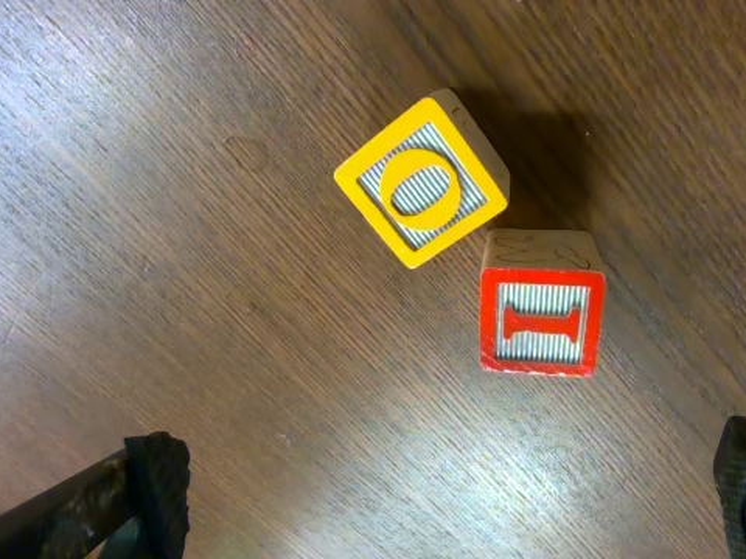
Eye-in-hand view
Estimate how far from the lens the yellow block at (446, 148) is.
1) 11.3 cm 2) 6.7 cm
1) 11.3 cm
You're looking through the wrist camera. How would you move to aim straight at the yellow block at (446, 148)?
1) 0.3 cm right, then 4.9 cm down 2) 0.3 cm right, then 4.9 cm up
2) 0.3 cm right, then 4.9 cm up
